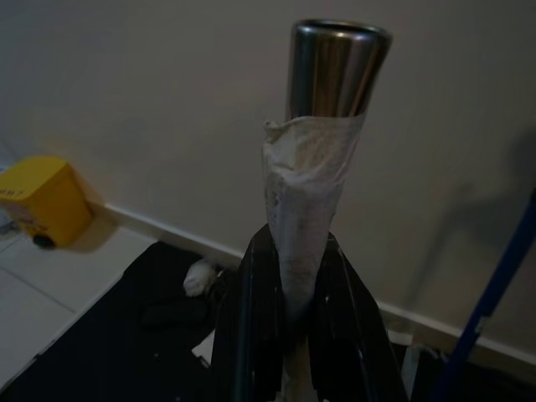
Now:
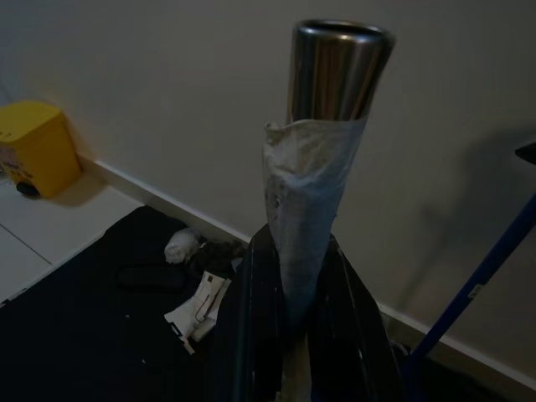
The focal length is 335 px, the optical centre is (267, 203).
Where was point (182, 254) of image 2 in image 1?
[201, 285]
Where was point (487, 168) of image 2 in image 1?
[488, 169]
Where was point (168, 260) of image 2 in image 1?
[188, 294]
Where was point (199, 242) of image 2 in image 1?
[216, 271]
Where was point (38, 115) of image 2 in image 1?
[46, 168]
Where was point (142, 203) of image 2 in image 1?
[155, 240]
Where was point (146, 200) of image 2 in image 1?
[158, 236]
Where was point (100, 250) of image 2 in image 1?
[120, 293]
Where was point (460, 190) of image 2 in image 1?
[465, 192]
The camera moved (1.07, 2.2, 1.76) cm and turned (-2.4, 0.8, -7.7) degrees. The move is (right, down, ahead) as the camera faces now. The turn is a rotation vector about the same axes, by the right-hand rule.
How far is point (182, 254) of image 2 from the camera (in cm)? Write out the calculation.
Same point in image 1: (201, 285)
Lens distortion: small
Without the rotation = (201, 285) rotated by (2.4, -0.8, 7.7) degrees = (187, 261)
Disparity in y = 261 − 254 = 7 px, too small to triangulate
Depth by eye ≈ 84.8 cm
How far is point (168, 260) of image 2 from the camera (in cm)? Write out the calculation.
Same point in image 1: (188, 294)
Lens distortion: small
Without the rotation = (188, 294) rotated by (2.4, -0.8, 7.7) degrees = (173, 268)
Disparity in y = 268 − 260 = 8 px, too small to triangulate
Depth by eye ≈ 84.5 cm
